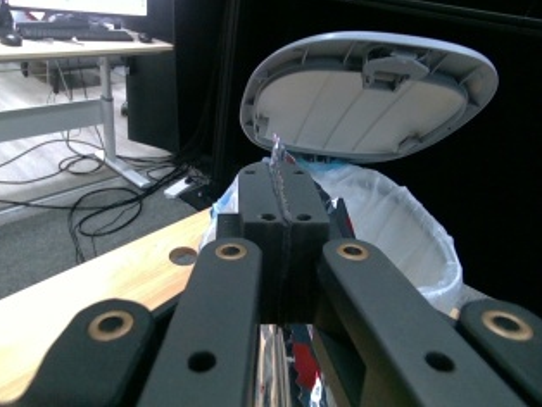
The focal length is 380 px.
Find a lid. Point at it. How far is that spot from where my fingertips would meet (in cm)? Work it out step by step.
Where the fingertips would meet: pixel (263, 184), depth ~ 10.8 cm
Lid: pixel (380, 106), depth ~ 32.5 cm
Ahead = object depth - fingertip depth = 32.5 - 10.8 = 21.7 cm
Right of the fingertips ~ 11.2 cm
Down from the fingertips ~ -7.8 cm
Distance = sqrt(ahead**2 + right**2 + down**2) = sqrt(21.7**2 + 11.2**2 + (-7.8)**2) = 25.6 cm
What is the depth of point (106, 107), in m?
2.028
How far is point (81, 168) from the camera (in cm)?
211.6
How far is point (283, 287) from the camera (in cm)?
9.1
